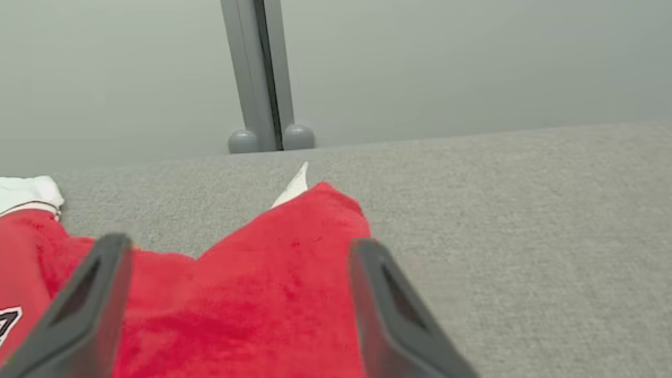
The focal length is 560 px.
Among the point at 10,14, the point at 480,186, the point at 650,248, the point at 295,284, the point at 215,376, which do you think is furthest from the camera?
the point at 10,14

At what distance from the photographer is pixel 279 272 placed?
237 millimetres

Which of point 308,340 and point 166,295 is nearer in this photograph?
point 308,340

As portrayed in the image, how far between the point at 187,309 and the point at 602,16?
1.821ft

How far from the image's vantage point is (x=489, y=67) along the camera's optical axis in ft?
2.096

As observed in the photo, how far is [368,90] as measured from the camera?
2.154 feet

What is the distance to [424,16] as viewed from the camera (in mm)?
611

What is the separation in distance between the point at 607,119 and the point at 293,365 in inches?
22.71

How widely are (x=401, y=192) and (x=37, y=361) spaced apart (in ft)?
0.909

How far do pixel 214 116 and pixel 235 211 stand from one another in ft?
1.234

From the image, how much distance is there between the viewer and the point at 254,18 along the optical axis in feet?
2.054

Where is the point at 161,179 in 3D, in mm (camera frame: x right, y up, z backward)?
(-122, 7, -375)

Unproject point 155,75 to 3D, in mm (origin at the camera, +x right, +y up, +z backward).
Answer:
(-217, 139, -647)

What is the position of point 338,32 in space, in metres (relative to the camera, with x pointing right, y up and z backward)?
(0.001, 0.172, -0.621)

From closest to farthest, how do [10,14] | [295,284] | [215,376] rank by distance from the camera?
1. [215,376]
2. [295,284]
3. [10,14]

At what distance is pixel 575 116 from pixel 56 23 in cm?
60.4

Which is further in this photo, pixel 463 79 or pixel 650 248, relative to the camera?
pixel 463 79

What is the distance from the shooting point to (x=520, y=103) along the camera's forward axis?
0.662 meters

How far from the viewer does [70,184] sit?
1.254ft

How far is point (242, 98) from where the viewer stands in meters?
0.666

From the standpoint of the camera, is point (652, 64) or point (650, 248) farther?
point (652, 64)

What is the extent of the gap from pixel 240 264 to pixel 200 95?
464 mm

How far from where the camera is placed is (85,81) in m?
0.651
